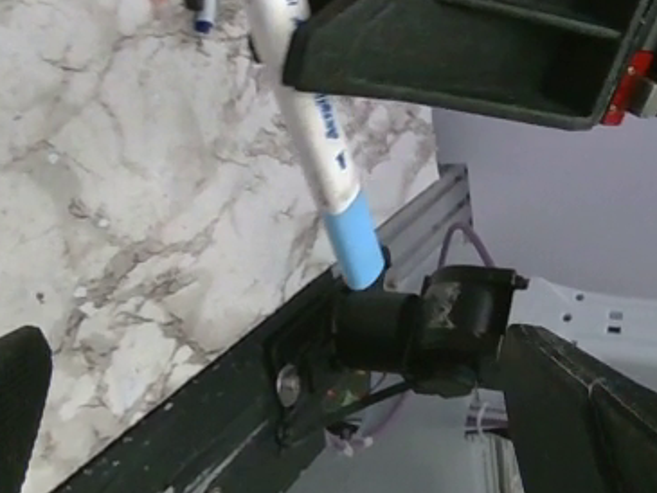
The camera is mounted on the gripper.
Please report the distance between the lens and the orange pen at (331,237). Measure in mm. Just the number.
Not found
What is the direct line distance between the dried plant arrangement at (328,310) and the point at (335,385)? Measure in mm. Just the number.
Not visible
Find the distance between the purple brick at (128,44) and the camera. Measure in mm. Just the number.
No purple brick in this image
